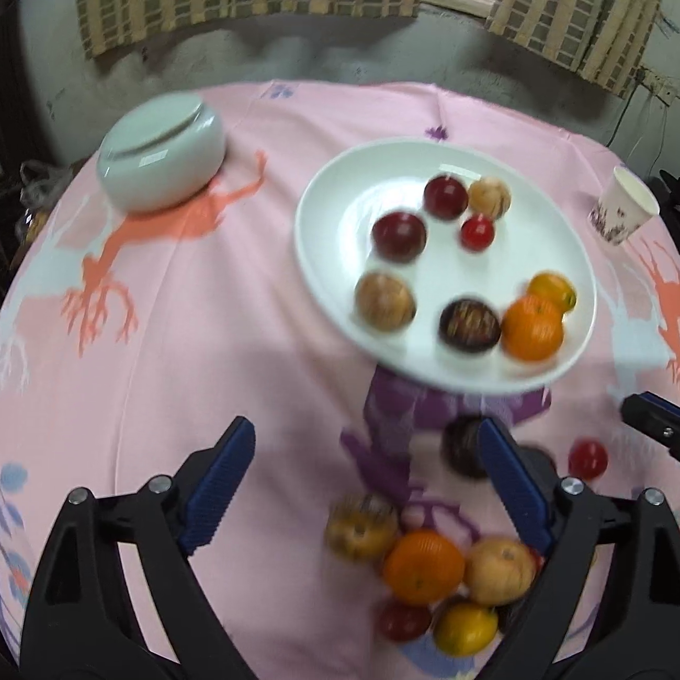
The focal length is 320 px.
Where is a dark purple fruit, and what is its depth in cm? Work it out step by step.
Position in the image: (470, 325)
Edge pixels: (469, 298), (469, 353)
Span in pixels = 353 - 298 = 55 px
Actual span ≈ 3.6 cm
Distance from the camera = focal length · actual span / span in pixels = 320 · 3.6 / 55 = 20.9 cm
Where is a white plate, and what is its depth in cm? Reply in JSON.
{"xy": [313, 262], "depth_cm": 20.9}
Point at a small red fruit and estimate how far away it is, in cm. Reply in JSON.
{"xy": [476, 232], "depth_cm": 24.3}
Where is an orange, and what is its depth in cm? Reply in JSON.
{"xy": [423, 565], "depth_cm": 13.2}
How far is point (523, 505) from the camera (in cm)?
7.2
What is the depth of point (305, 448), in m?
0.18
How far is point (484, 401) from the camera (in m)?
0.21
